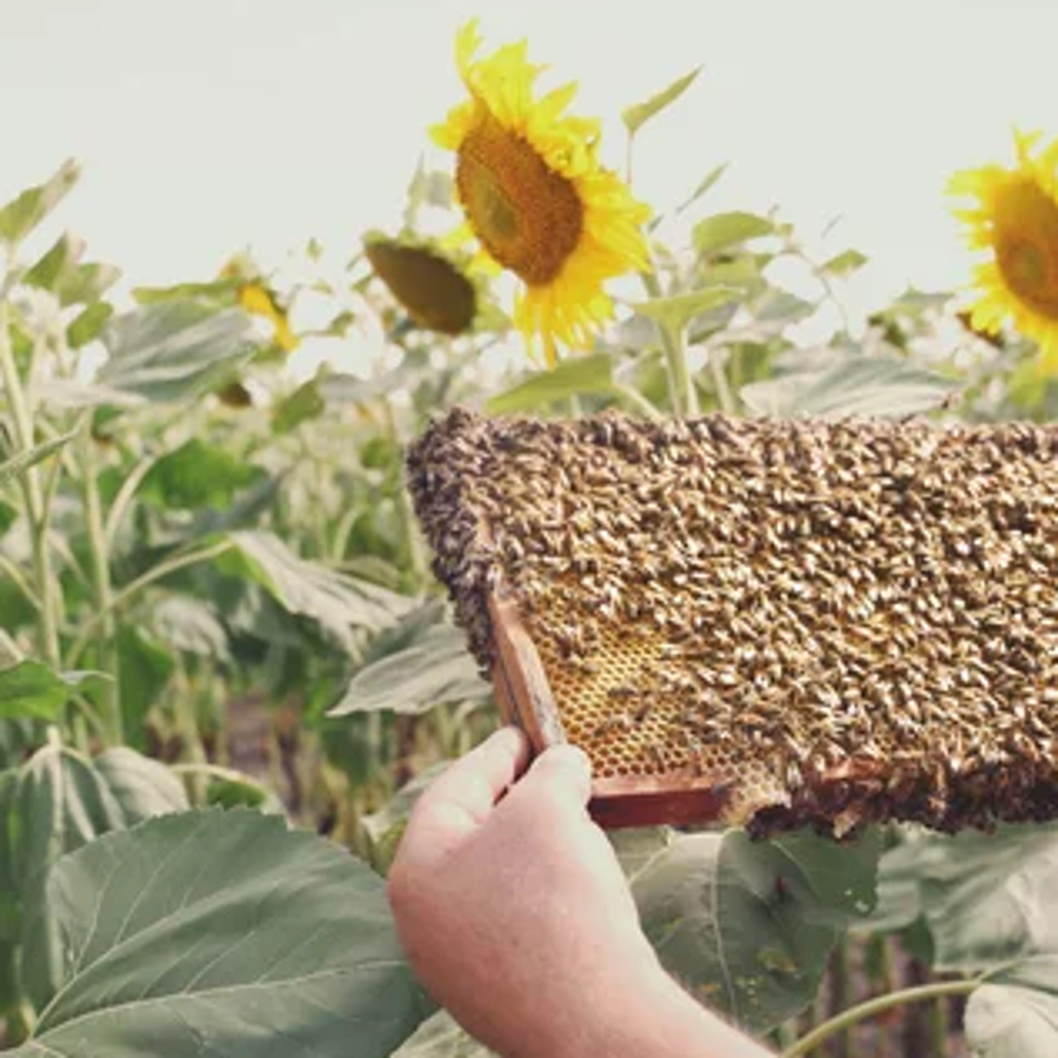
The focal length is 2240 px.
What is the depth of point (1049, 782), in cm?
123.8
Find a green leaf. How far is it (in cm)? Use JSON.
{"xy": [185, 1006], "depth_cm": 123.6}
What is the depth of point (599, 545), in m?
1.290
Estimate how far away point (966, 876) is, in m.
1.637
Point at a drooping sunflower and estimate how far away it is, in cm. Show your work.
Position in the image: (539, 195)
Edges: (472, 21), (595, 335)
Apparent size = √((595 − 472)² + (335 − 21)²) = 337 px
Physical size ≈ 23.8 cm
Depth = focal length × physical size / apparent size = 2240 × 23.8 / 337 = 158.2 cm
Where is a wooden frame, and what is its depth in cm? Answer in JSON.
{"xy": [709, 792], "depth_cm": 116.8}
